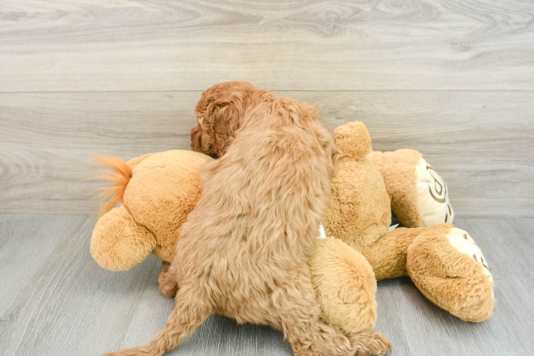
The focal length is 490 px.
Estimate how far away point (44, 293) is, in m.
0.604
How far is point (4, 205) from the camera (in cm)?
76.7
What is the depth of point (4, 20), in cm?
64.8
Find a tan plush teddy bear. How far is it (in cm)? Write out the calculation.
Location: (344, 226)
Endpoints: (104, 193), (480, 253)
Span in the image = √((480 − 104)² + (253 − 193)²) = 381 px
Real span ≈ 44.0 cm
Distance from the camera = focal length × real span ÷ span in the image = 490 × 44.0 ÷ 381 = 56.6 cm
